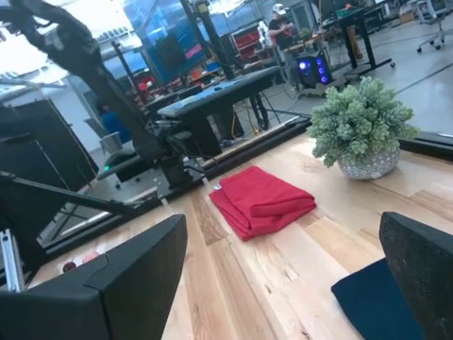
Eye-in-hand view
The approach-axis offset between the TCP and the bushy green plant near (358, 128) is 0.300 metres.
For alignment with the bushy green plant near (358, 128), the direction of travel is right.
